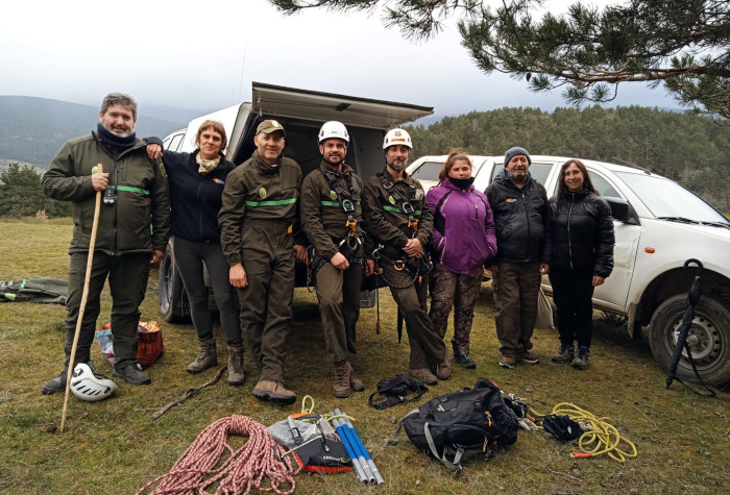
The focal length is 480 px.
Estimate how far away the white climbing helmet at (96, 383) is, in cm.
356.9
